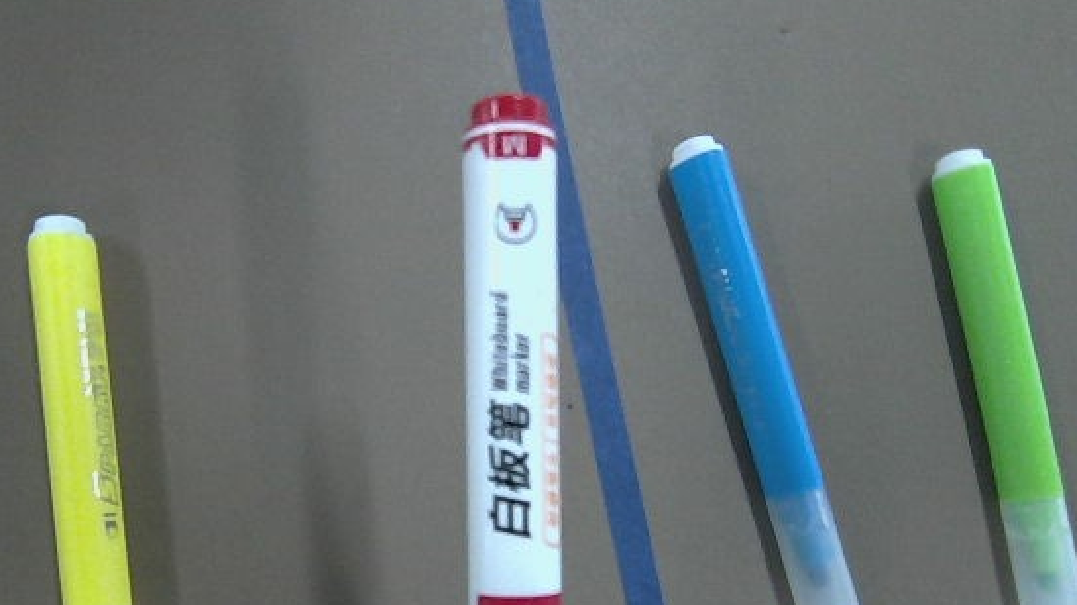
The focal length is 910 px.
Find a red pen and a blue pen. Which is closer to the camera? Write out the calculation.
Red pen: at (508, 144), depth: about 13.9 cm
Blue pen: at (700, 173), depth: about 23.9 cm
Comparison: 13.9 < 23.9
Answer: red pen
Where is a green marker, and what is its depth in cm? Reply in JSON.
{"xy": [967, 189], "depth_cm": 24.7}
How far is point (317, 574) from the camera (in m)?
0.229
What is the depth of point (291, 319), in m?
0.236
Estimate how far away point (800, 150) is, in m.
0.257
